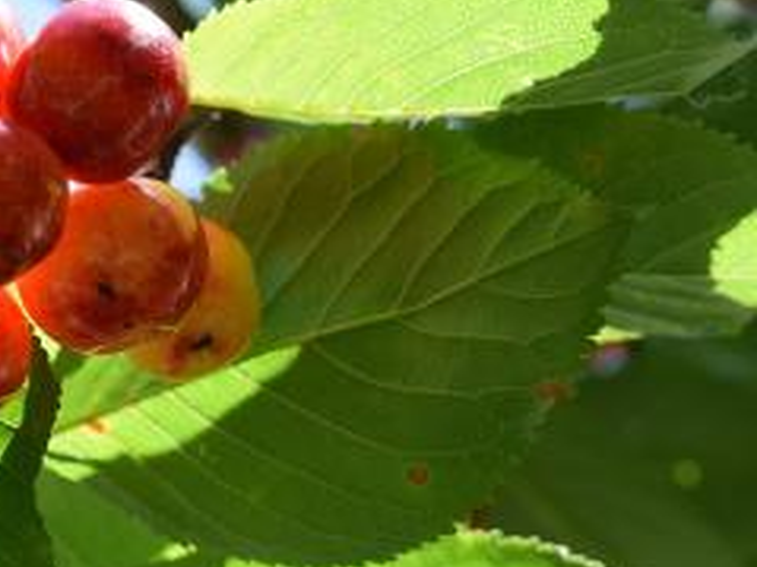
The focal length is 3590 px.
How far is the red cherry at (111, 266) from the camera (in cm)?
41.4
